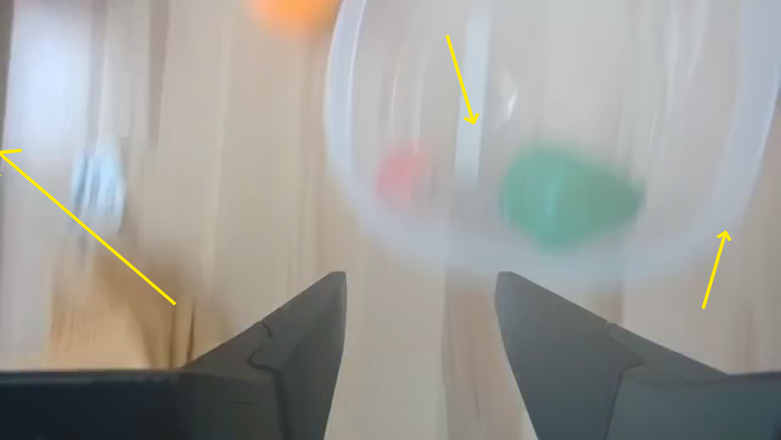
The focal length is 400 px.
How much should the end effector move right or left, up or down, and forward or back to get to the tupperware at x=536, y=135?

Right 6.1 cm, then up 3.0 cm, then forward 10.5 cm

